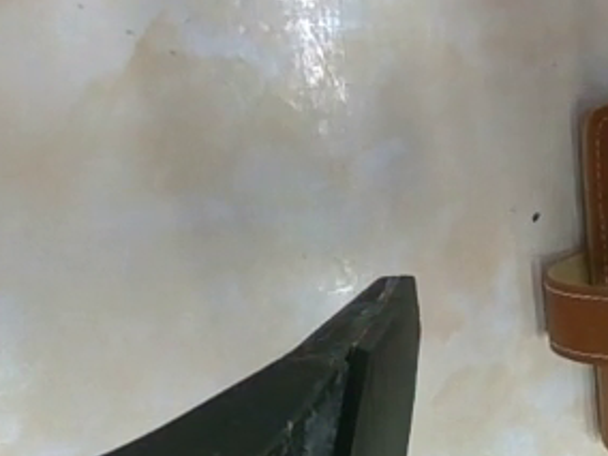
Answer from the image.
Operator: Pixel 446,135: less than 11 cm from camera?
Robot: nope
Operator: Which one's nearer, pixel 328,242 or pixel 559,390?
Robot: I'd say pixel 328,242.
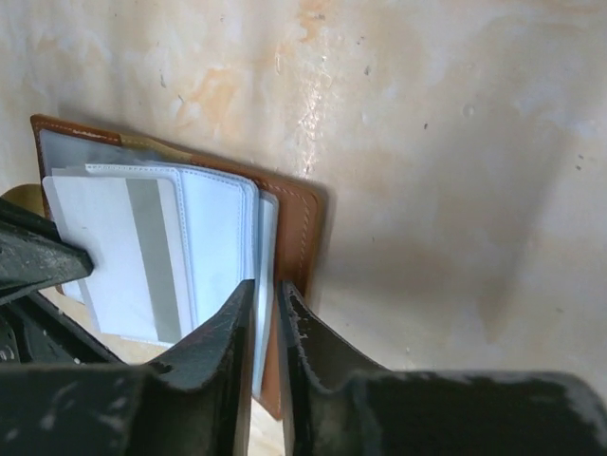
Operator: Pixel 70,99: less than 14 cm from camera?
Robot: nope
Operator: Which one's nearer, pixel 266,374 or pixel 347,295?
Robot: I'd say pixel 347,295.
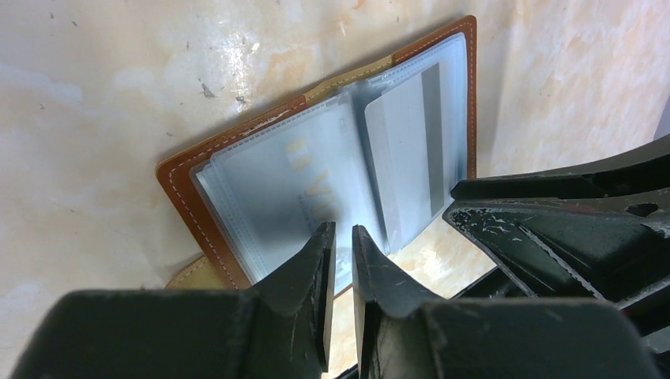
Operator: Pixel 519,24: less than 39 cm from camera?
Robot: yep
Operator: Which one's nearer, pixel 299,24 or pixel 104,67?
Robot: I'd say pixel 104,67.
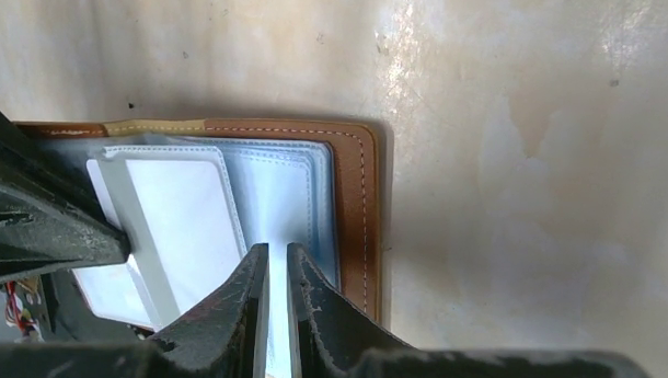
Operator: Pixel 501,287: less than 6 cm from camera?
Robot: nope
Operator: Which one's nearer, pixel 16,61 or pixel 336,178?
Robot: I'd say pixel 336,178.
